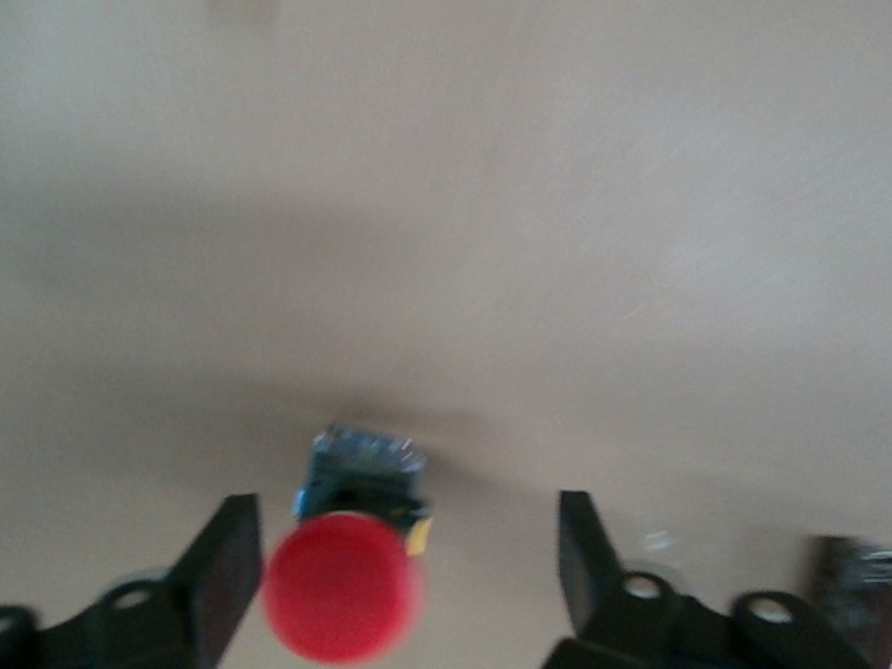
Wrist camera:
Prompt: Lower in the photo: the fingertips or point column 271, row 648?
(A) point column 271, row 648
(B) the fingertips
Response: A

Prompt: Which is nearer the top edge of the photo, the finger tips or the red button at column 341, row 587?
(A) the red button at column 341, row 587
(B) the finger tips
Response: B

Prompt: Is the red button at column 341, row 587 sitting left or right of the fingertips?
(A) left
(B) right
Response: A

